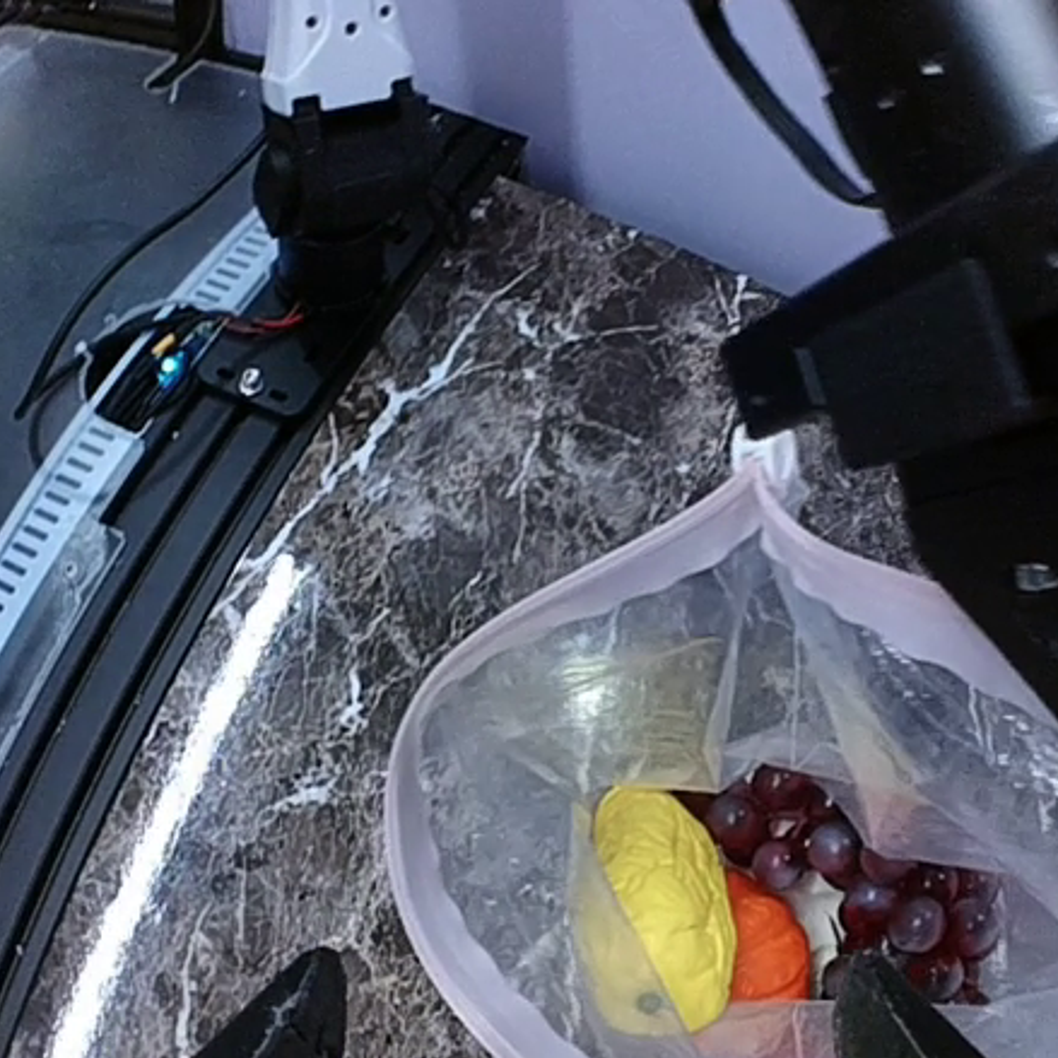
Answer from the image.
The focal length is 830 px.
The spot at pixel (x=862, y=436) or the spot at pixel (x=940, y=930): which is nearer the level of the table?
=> spot at pixel (x=940, y=930)
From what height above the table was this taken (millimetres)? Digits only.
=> 374
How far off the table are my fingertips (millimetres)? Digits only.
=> 271
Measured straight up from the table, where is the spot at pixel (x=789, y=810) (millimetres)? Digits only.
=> 110
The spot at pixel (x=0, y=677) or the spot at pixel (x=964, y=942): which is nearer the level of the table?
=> spot at pixel (x=0, y=677)
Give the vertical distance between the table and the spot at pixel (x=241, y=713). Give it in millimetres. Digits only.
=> 0
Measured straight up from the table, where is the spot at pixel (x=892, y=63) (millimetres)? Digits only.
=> 335
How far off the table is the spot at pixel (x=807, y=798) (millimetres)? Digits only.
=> 115
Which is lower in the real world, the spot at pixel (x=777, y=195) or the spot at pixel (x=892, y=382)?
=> spot at pixel (x=777, y=195)
